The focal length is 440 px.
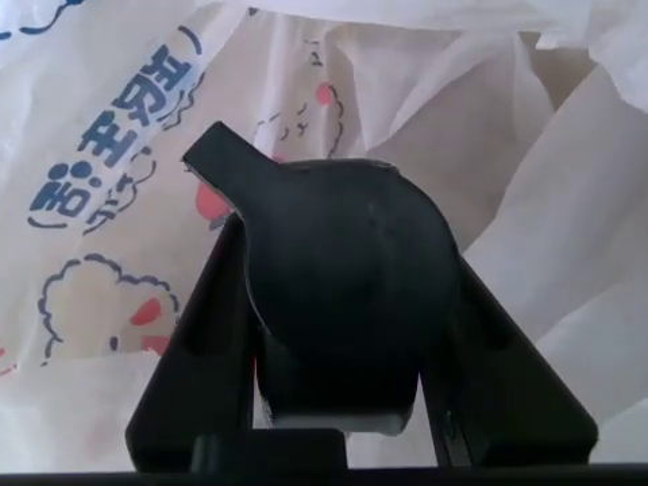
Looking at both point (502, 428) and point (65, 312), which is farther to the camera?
point (65, 312)

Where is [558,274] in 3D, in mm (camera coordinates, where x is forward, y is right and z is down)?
(146, 74, 10)

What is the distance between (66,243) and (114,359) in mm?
60

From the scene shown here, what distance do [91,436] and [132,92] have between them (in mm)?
154

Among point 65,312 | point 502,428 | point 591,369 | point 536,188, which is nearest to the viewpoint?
point 502,428

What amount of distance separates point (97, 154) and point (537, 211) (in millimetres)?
169

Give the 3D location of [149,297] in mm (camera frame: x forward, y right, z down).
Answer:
(215, -88, 27)

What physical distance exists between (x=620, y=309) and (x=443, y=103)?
119 millimetres

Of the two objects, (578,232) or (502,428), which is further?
(578,232)

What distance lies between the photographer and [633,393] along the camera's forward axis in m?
0.128

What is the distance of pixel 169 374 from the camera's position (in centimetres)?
7.6

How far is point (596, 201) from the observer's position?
153mm

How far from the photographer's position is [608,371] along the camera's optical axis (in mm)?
132

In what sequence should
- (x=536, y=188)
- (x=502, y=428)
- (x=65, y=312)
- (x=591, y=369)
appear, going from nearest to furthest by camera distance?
(x=502, y=428) < (x=591, y=369) < (x=536, y=188) < (x=65, y=312)

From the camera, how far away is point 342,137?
221mm

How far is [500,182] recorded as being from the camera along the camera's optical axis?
0.634 feet

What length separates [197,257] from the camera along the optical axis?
224 mm

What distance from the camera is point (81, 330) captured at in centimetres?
20.7

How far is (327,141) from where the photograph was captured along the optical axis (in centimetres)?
22.1

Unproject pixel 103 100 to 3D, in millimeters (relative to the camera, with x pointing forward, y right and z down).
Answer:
(152, -79, -51)

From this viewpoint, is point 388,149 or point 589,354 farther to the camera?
point 388,149

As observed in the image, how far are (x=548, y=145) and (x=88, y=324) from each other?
22.0 cm

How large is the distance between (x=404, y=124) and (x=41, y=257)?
182 mm
